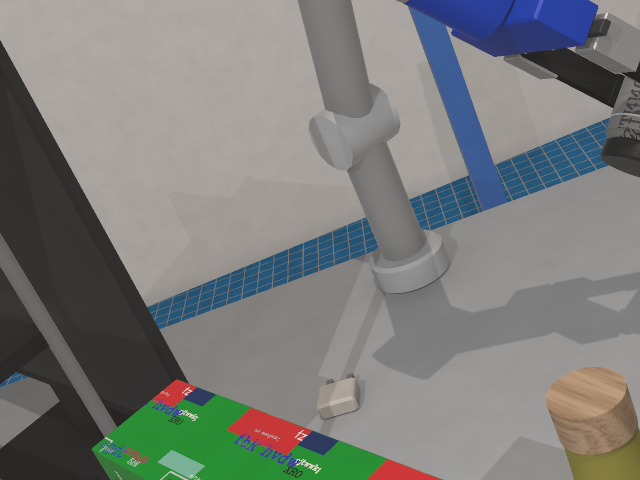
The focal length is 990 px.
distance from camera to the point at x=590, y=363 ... 0.872 m
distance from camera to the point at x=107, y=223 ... 3.042 m
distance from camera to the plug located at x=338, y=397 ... 0.946 m
